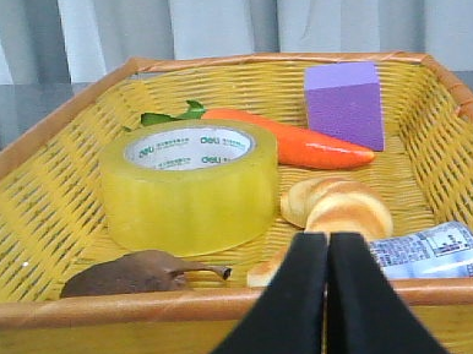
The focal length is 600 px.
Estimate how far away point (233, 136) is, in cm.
41.0
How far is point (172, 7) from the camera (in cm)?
71.7
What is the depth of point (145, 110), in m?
0.511
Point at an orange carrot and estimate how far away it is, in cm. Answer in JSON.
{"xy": [294, 140], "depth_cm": 45.8}
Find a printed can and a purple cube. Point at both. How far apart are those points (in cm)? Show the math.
Printed can: at (435, 251), depth ≈ 26.1 cm
Purple cube: at (346, 103), depth ≈ 46.8 cm
Gap in the image plane ≈ 8.0 cm
Depth gap = 46.8 - 26.1 = 20.7 cm
Straight-line distance = √(gap in the image plane² + depth gap²) = √(8.0² + 20.7²) = 22.2 cm
